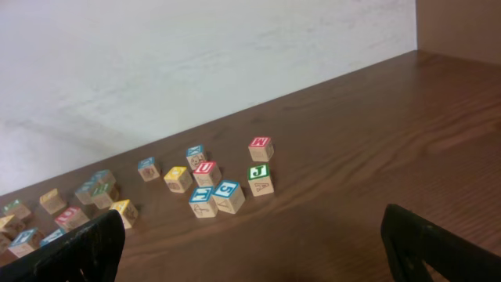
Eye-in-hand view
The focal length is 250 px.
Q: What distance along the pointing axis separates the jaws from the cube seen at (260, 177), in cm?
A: 21.9
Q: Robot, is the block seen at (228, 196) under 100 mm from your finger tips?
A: Nope
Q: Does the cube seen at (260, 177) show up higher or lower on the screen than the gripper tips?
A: Higher
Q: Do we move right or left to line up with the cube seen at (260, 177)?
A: right
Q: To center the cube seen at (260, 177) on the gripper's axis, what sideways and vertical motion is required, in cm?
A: right: 1.5, down: 11.7
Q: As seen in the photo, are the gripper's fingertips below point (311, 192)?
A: Yep
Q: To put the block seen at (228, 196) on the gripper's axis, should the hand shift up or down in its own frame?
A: down
